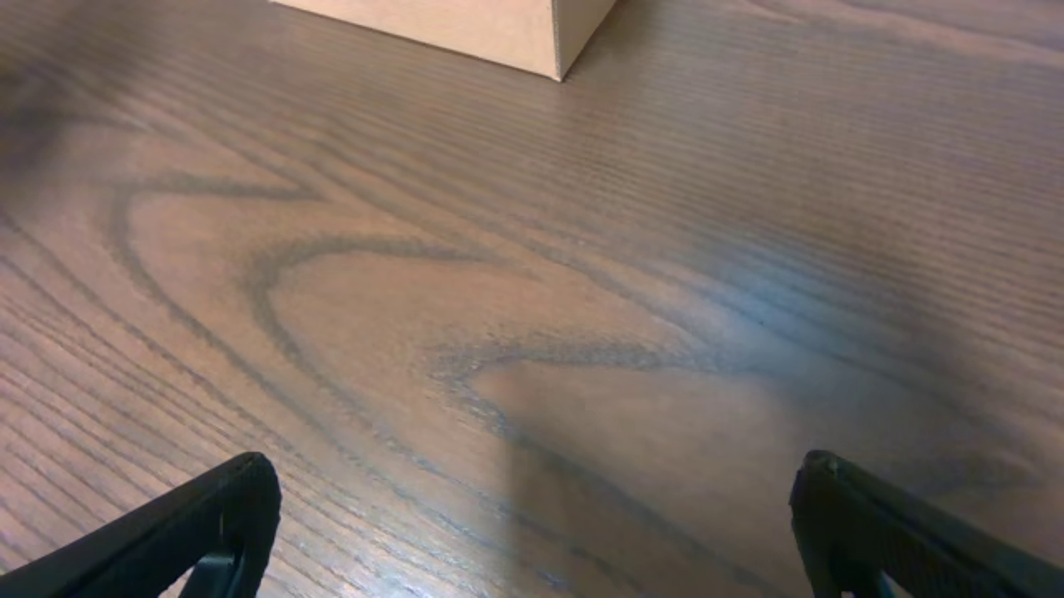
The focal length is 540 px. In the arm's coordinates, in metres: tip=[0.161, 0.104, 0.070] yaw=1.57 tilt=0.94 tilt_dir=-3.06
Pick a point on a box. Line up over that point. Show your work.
Box: at (526, 34)
Spot straight below the gripper: (556, 538)
Gap right in the image: about -0.008 m
Gap up in the image: about 0.205 m
Image right, in the arm's axes = (cos(yaw), sin(yaw)) = (cos(1.57), sin(1.57)) = (0.001, 1.000)
Image up, in the arm's axes = (-sin(yaw), cos(yaw)) = (-1.000, 0.001)
Move = gap right * image right + gap up * image up = -0.008 * (0.001, 1.000) + 0.205 * (-1.000, 0.001) = (-0.205, -0.008) m
New position = tip + move = (0.161, 0.104) + (-0.205, -0.008) = (-0.044, 0.096) m
Distance to move = sqrt((-0.205)^2 + (-0.008)^2) = 0.205 m
Lined up already (within 0.02 m)? 0.205 >= 0.02, so no
